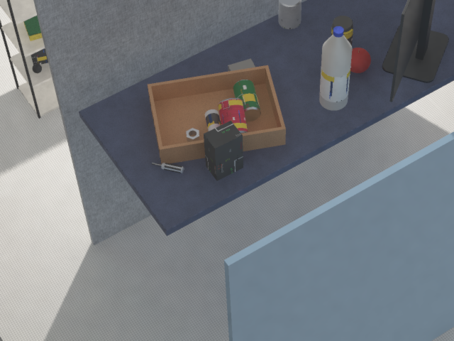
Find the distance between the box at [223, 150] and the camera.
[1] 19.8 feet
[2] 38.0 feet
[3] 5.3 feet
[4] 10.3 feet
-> [4] 10.3 feet
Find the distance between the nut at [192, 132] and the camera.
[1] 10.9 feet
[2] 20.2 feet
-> [1] 10.9 feet
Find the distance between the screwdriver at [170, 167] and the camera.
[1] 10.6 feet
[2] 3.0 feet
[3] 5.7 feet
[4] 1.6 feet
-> [1] 10.6 feet
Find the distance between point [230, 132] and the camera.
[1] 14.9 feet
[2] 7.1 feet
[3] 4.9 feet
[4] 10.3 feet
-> [4] 10.3 feet
